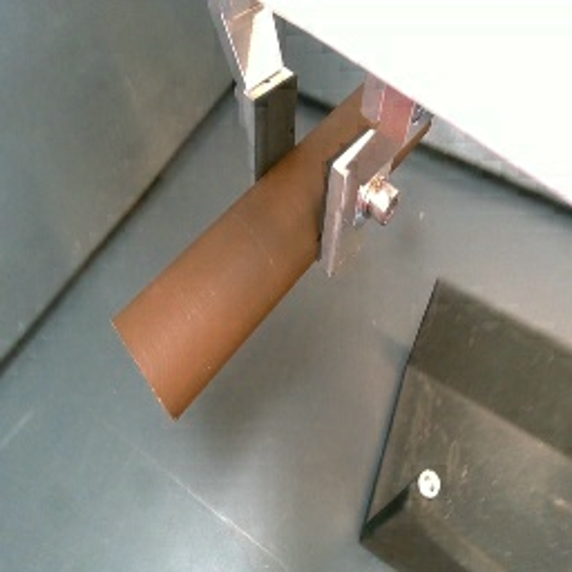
Operator: How far off is the spot at (432, 70) from the spot at (229, 372) (meters)? A rough figure will do.
Robot: 0.17
Operator: Is the spot at (548, 258) at less than 0.5 m from the camera? Write 1 for yes and 0 for no.
Robot: 1
Operator: Compared with the spot at (340, 184), is the spot at (432, 70) farther from the camera? Write 1 for yes and 0 for no.
Robot: 0
Operator: If I'm looking through this camera, how far away is the spot at (240, 474) (meters)? A rough figure will do.
Robot: 0.18
